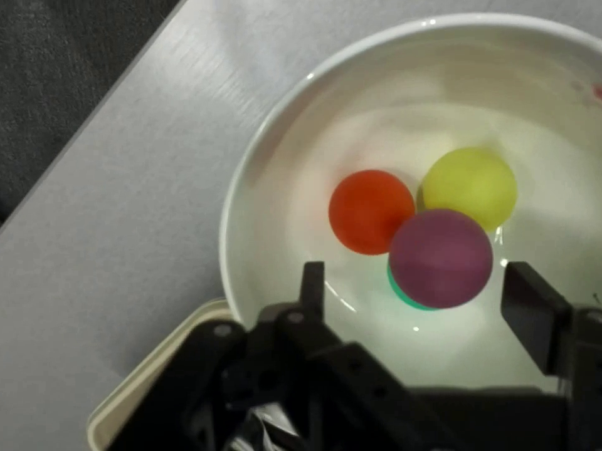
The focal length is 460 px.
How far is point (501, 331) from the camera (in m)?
0.230
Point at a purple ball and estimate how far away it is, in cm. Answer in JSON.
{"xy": [441, 259], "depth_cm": 18.7}
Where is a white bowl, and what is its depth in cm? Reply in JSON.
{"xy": [601, 195], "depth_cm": 19.6}
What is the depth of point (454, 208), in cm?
20.2
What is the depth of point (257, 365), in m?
0.114
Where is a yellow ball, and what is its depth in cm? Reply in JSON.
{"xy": [470, 188], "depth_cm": 20.1}
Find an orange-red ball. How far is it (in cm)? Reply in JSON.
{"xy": [370, 212], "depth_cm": 20.8}
